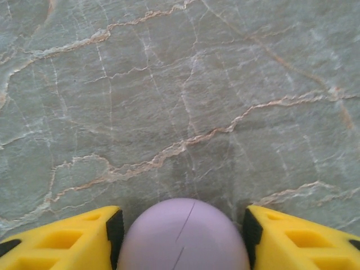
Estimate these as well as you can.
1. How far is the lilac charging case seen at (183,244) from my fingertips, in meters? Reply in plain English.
The gap is 0.013m.
